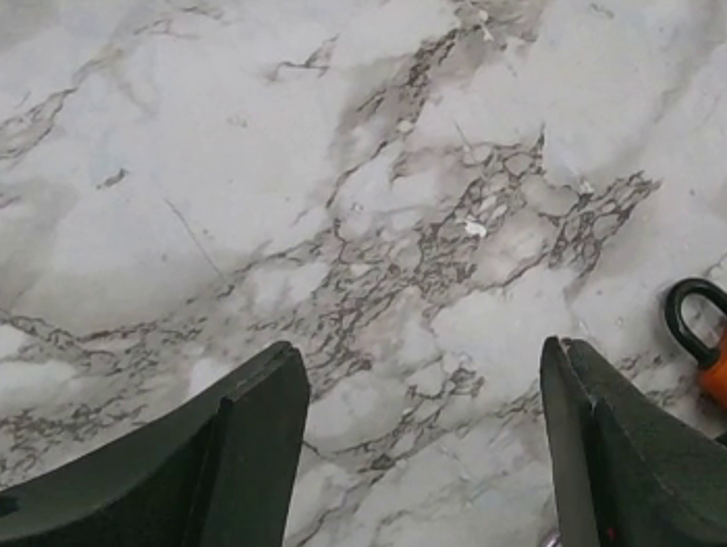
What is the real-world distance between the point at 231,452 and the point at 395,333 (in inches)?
7.40

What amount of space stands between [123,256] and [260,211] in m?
0.047

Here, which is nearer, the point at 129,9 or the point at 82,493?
the point at 82,493

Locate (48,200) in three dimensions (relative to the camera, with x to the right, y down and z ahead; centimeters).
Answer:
(-9.8, -2.3, 26.7)

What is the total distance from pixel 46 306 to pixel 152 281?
31 millimetres

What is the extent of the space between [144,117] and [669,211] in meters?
0.211

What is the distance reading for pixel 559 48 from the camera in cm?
34.1

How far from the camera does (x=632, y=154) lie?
1.103 ft

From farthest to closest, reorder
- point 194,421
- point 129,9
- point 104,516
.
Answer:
1. point 129,9
2. point 194,421
3. point 104,516

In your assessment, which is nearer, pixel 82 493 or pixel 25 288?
pixel 82 493

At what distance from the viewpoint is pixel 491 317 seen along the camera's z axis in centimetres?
29.8

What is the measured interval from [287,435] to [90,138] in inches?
6.97

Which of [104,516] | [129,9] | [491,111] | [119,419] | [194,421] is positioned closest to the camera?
[104,516]

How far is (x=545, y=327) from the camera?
30.2cm

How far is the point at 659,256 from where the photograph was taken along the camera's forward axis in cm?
32.6

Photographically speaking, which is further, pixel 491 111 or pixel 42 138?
pixel 491 111

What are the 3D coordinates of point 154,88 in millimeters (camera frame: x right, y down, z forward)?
(-70, -63, 287)

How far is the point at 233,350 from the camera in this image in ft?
0.886

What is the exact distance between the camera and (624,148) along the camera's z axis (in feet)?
1.103

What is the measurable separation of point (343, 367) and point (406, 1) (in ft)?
0.493

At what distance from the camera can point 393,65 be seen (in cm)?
31.5

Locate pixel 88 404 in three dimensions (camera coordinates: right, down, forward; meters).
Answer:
(-0.081, 0.039, 0.254)

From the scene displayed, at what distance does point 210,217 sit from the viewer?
280mm
